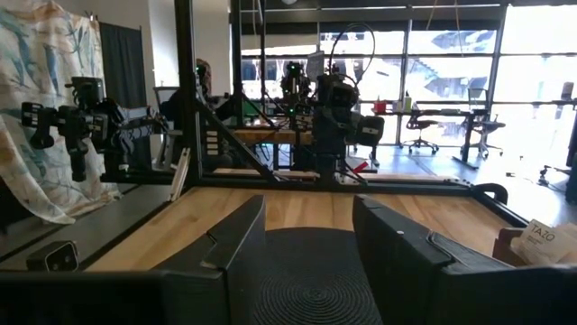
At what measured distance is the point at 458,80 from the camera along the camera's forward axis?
407.6 cm

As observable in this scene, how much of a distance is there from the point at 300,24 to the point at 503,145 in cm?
333.8

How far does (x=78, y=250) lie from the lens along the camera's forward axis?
0.468 meters

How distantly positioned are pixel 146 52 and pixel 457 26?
149.70 inches

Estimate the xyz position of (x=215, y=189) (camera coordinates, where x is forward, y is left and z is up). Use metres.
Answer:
(0.784, 0.191, -0.072)

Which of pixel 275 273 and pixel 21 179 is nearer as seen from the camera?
pixel 275 273

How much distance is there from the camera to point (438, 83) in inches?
162.38

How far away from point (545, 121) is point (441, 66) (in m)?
1.555

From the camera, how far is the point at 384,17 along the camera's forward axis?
3976 millimetres

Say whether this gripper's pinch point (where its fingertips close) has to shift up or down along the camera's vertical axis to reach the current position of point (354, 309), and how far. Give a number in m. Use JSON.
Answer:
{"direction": "down", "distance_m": 0.156}

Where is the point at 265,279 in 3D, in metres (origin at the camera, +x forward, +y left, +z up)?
(0.404, 0.030, -0.161)

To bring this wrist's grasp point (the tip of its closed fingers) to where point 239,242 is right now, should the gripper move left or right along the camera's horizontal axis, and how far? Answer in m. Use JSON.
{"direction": "left", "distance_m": 0.022}

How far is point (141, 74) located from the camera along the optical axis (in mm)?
2895

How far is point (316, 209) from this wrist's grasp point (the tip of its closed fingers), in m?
0.548

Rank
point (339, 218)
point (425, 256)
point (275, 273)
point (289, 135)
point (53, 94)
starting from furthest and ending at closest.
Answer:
point (53, 94) → point (289, 135) → point (339, 218) → point (275, 273) → point (425, 256)

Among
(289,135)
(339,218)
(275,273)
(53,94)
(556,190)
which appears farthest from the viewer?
(556,190)

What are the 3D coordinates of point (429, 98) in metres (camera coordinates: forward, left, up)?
(4.192, -2.036, 0.905)

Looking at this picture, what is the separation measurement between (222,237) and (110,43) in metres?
3.047

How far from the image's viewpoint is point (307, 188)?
2.514 ft

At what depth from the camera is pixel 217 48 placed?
3.241 m

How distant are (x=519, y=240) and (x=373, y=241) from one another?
447mm

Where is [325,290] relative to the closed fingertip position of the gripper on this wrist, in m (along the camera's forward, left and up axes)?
(0.273, -0.040, -0.149)

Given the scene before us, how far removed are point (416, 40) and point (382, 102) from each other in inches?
36.92

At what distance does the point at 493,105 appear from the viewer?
13.287ft

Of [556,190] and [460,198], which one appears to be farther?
[556,190]

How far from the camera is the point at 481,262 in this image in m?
0.062
